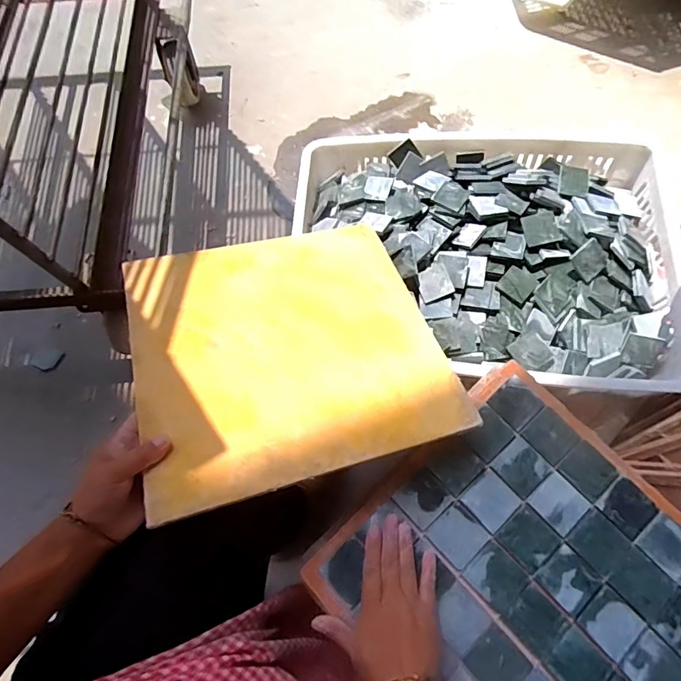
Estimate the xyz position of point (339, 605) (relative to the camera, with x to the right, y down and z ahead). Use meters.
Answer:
(0.000, 0.271, 0.462)

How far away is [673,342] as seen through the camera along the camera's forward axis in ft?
2.178

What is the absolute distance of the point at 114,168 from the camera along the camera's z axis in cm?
76.5

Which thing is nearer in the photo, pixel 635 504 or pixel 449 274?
pixel 635 504

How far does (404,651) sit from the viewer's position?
1.351ft

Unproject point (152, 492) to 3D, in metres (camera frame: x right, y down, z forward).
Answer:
(-0.165, 0.133, 0.396)

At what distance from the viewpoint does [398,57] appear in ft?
3.777

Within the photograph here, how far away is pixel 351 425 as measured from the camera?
0.455 meters

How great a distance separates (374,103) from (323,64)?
0.167 metres

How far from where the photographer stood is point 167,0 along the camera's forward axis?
0.919m

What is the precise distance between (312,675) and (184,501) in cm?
31.0

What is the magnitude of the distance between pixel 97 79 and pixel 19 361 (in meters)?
0.515

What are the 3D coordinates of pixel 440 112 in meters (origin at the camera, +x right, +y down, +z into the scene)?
(0.251, -0.570, 1.125)

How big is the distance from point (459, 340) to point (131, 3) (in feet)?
2.754

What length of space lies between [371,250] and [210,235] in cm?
51.7

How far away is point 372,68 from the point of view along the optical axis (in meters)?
1.140

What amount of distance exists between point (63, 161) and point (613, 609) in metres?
0.893

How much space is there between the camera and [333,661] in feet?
1.849

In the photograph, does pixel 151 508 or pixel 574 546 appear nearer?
pixel 151 508

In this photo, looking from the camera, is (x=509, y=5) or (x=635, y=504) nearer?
(x=635, y=504)

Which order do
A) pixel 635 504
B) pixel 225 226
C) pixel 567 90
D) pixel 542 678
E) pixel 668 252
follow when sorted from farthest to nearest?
1. pixel 567 90
2. pixel 225 226
3. pixel 668 252
4. pixel 635 504
5. pixel 542 678

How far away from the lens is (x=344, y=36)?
3.818 ft

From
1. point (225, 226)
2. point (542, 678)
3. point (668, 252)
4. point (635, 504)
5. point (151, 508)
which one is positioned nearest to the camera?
point (151, 508)
